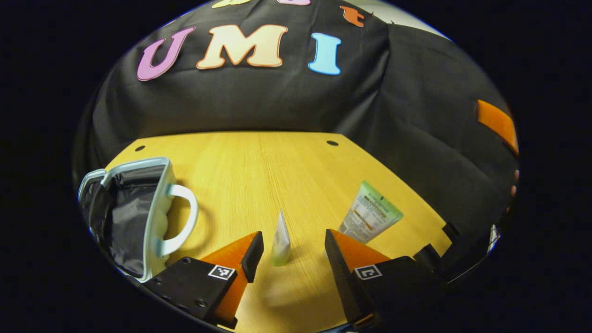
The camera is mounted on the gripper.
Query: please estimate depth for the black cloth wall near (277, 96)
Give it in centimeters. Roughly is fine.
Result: Around 55 centimeters
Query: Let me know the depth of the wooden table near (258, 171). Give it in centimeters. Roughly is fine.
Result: Around 37 centimeters
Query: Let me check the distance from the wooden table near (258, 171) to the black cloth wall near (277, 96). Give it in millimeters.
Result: Around 384 millimeters
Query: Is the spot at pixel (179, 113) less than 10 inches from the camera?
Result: No
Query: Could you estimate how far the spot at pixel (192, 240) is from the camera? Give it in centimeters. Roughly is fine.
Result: Around 17 centimeters
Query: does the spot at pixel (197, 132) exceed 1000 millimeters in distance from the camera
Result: No
